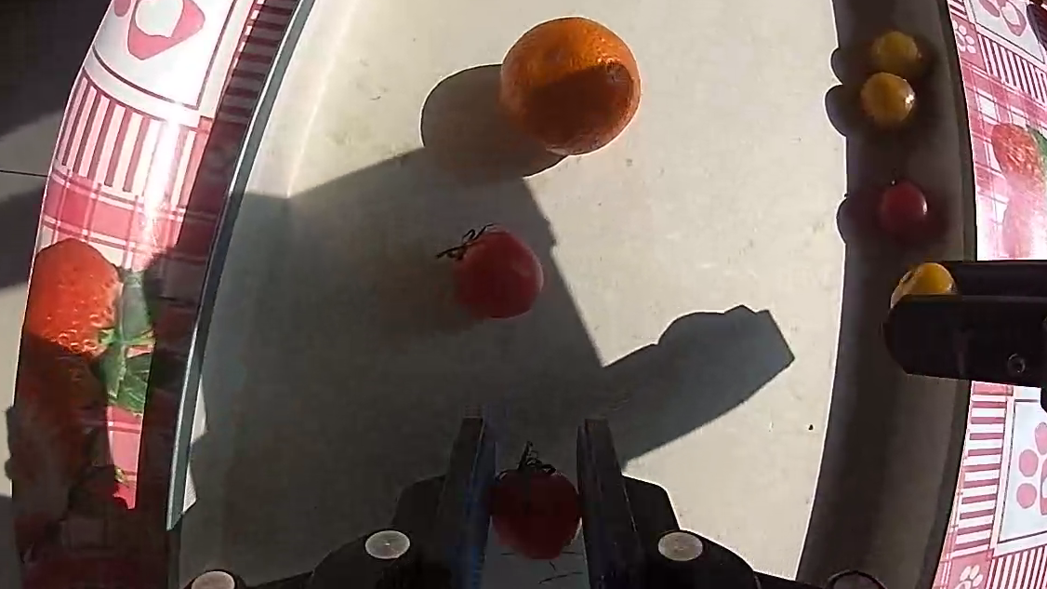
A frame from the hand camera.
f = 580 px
the depth at the small yellow fruit at pixel (890, 100)? Give it in mm.
Roughly 166 mm.
Looking at the red cherry tomato at pixel (496, 272), how wide is it? Give it in mm.
Roughly 22 mm.
What is the direct line distance between the red cherry tomato at pixel (496, 272) and the small yellow fruit at pixel (890, 100)? Give it in mm.
Roughly 149 mm.
What depth does the camera see the white tray at? Give it in mm.
Roughly 150 mm.
